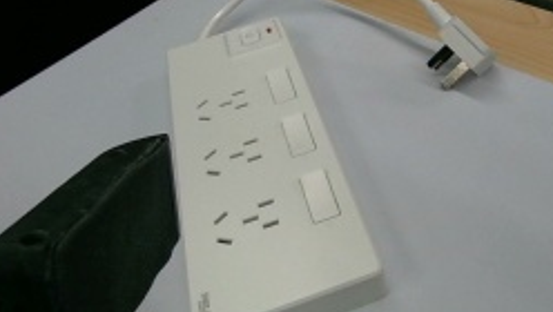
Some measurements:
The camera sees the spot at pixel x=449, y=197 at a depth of 24.7 centimeters.
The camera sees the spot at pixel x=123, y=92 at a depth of 37.6 centimeters.
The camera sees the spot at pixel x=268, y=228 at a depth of 23.5 centimeters.
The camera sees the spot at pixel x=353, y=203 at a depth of 23.1 centimeters.
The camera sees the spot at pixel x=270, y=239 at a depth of 23.1 centimeters.
